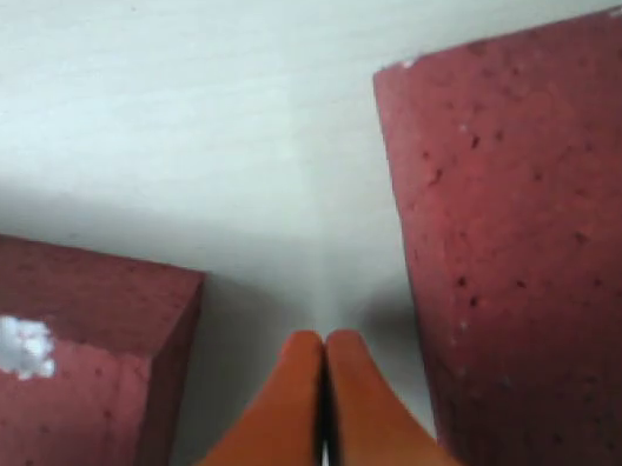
1. Which one is less deep in the scene, the spare brick @ x=61, y=357 or the spot at pixel x=243, y=363?
A. the spare brick @ x=61, y=357
B. the spot at pixel x=243, y=363
A
2. From the camera, how far is the spot at pixel x=192, y=165?
A. 97 mm
B. 138 mm
C. 68 mm
D. 48 mm
B
3. From where this photo was taken, how far away is the spot at pixel x=32, y=88?
A. 134 mm
B. 319 mm
C. 207 mm
D. 87 mm
A
